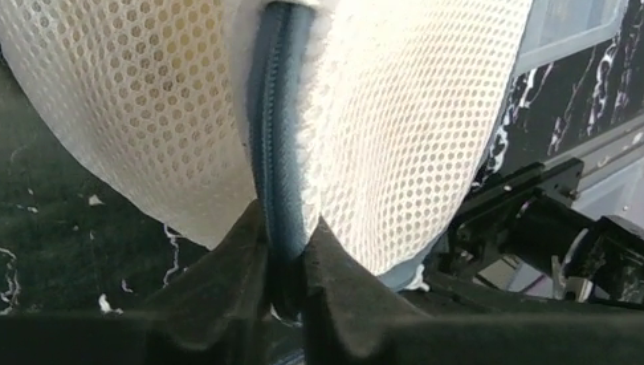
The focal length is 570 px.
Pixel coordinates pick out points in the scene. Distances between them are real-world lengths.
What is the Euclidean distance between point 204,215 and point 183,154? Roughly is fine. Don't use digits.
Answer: Nineteen millimetres.
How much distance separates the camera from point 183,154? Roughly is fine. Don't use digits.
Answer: One hundred fifty-eight millimetres.
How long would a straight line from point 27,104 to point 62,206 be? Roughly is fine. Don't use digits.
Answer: Forty-nine millimetres.
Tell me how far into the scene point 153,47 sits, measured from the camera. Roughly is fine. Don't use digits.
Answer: One hundred forty-nine millimetres.
